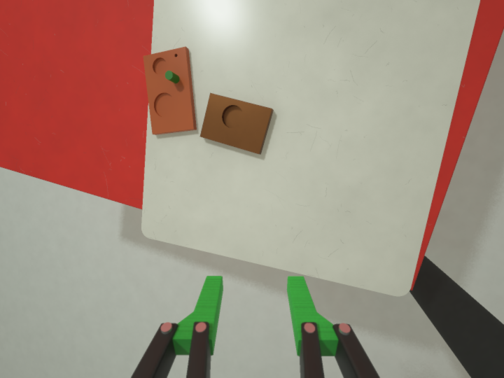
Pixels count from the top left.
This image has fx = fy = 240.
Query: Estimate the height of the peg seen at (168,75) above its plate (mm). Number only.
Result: 18
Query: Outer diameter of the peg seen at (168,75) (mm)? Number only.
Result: 12
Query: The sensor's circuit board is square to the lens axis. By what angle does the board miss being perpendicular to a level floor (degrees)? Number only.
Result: 74
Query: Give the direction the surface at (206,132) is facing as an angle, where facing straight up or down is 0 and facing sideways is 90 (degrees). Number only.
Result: 0
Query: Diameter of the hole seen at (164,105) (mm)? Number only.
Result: 35
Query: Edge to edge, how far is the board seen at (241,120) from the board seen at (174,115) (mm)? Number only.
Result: 13
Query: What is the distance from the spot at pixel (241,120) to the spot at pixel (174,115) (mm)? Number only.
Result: 102
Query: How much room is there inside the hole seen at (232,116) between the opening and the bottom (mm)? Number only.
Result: 7
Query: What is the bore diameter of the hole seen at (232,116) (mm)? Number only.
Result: 31
